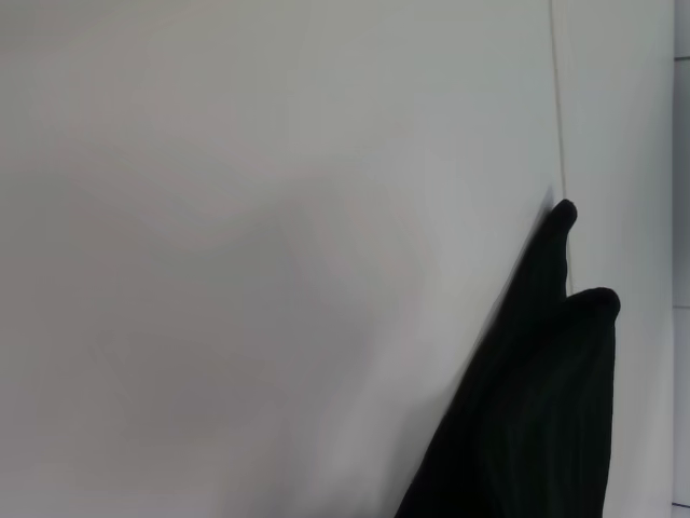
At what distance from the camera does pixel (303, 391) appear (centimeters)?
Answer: About 14.7cm from the camera.
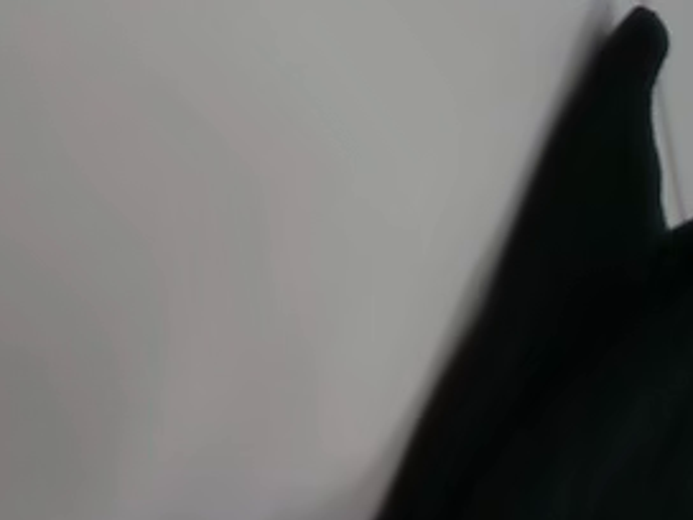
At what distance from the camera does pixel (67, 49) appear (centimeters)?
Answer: About 16.4cm from the camera.
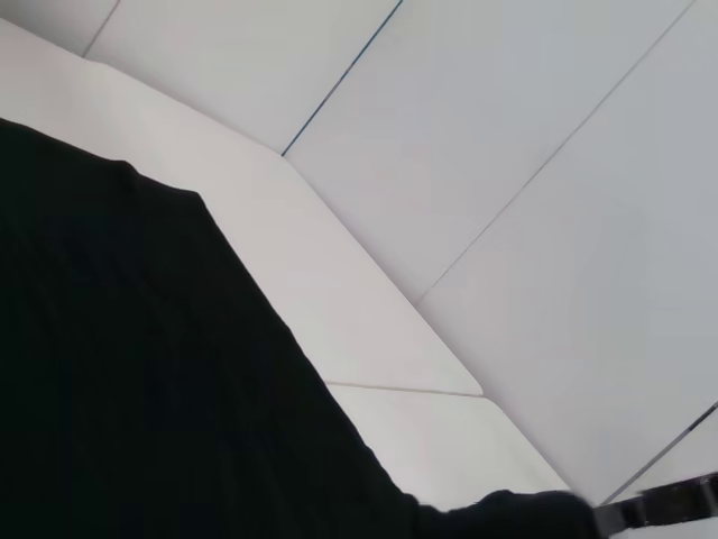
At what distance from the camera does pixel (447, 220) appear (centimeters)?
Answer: About 101.6cm from the camera.
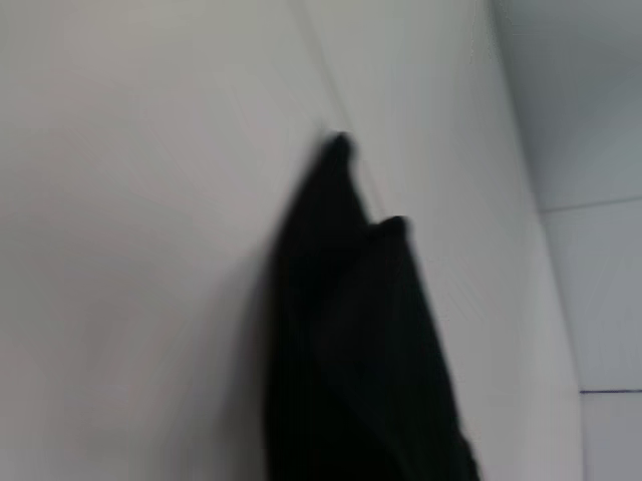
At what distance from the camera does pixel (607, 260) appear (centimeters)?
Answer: About 96.8cm from the camera.
